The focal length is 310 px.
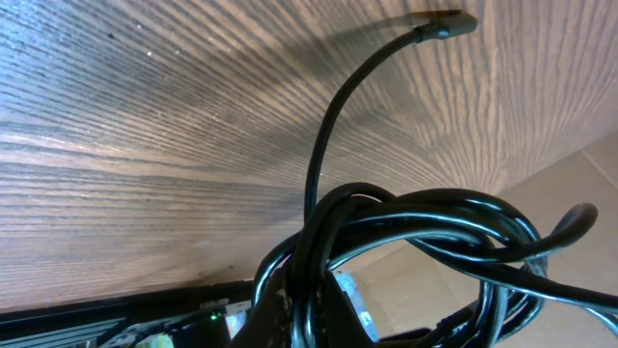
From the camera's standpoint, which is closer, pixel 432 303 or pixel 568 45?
pixel 568 45

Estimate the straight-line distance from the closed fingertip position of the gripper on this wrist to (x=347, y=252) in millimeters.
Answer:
16

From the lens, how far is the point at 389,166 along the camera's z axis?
0.29 metres

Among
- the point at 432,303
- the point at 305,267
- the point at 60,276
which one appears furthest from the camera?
the point at 432,303

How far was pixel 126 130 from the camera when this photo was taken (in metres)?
0.13

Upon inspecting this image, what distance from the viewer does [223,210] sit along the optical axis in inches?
8.99

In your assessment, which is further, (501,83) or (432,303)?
(432,303)

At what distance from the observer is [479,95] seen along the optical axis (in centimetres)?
23.7

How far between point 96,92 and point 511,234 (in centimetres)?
14.8

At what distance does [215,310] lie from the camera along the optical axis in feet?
1.18

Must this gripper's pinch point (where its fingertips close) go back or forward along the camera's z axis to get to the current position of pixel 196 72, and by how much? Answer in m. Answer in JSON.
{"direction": "forward", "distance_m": 0.026}

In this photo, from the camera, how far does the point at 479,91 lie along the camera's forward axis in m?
0.23

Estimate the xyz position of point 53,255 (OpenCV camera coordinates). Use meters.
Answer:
(-0.157, 0.050, 0.191)

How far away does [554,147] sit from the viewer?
1.716ft

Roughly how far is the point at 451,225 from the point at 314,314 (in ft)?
0.16

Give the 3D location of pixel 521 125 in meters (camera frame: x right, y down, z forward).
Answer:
(0.234, -0.055, 0.344)

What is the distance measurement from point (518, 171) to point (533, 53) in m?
0.43

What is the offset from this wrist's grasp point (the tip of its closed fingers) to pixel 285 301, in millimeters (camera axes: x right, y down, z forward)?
(-5, -2, -17)

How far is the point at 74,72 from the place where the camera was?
102 mm

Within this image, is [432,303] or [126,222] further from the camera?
[432,303]

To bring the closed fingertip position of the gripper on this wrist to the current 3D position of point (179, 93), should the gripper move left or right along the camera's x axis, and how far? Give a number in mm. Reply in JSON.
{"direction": "left", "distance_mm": 52}

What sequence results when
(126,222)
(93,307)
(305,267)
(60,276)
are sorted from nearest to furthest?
(305,267) → (126,222) → (60,276) → (93,307)

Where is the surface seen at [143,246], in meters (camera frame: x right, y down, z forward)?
(-0.121, 0.053, 0.227)

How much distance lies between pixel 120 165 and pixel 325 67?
10.8 centimetres

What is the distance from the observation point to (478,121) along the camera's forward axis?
11.14 inches

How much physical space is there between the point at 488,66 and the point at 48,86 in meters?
0.23

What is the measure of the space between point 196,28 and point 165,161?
0.08 m
